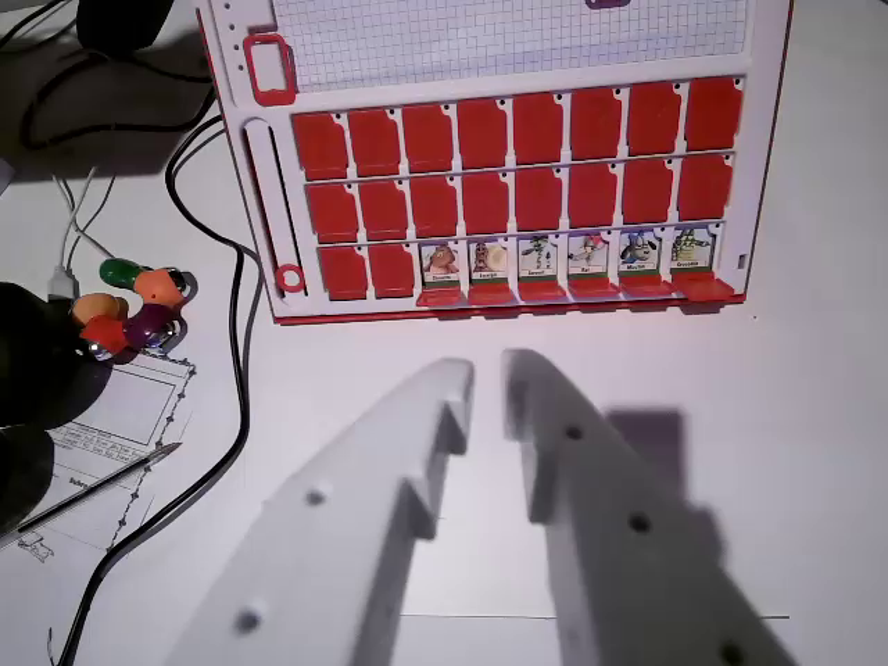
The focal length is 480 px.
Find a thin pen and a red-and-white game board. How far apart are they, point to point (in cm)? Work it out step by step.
Thin pen: pixel (97, 486), depth ~ 30.6 cm
Red-and-white game board: pixel (521, 167), depth ~ 28.2 cm
Difference in the image plane ~ 33.0 cm
Depth difference = 30.6 - 28.2 = 2.4 cm
Straight-line distance = sqrt(difference in the image plane**2 + depth difference**2) = sqrt(33.0**2 + 2.4**2) = 33.1 cm
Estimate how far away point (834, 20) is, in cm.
38.9
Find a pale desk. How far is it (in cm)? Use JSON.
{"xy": [820, 416], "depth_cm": 28.5}
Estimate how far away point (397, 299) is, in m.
0.319
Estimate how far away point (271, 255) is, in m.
0.312
